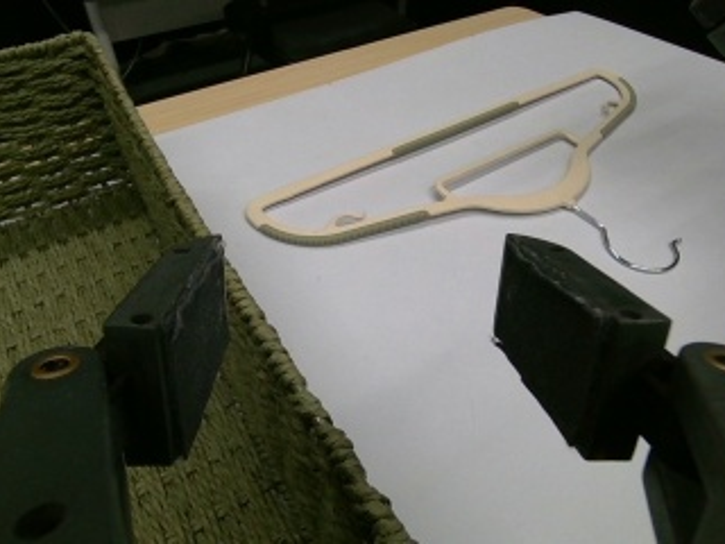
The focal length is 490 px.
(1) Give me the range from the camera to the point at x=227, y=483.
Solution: Its depth is about 220 mm.
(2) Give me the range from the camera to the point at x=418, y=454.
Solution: Its depth is about 247 mm.
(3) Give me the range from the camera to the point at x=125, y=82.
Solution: Its depth is about 1737 mm.
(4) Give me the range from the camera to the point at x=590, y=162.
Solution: Its depth is about 427 mm.
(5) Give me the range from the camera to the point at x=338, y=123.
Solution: Its depth is about 455 mm.
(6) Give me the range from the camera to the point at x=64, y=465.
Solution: Its depth is about 52 mm.
